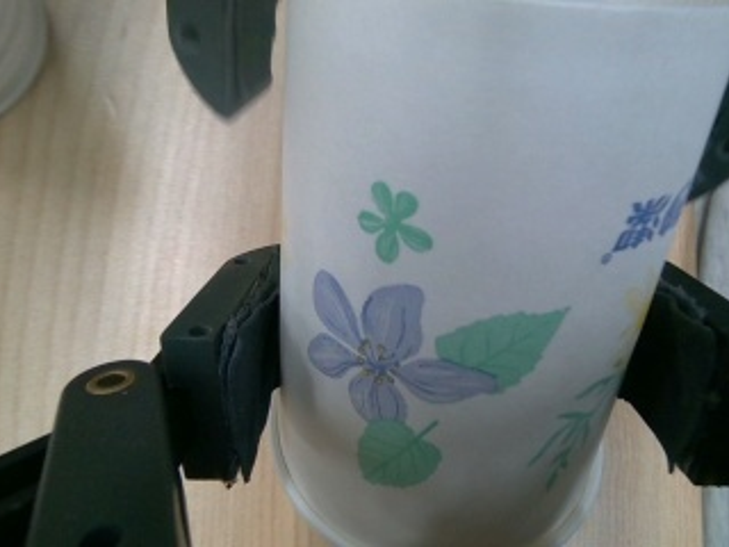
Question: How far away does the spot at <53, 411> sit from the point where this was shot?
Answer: 14.5 cm

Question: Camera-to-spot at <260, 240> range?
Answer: 15.9 cm

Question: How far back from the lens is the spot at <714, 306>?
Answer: 6.9 cm

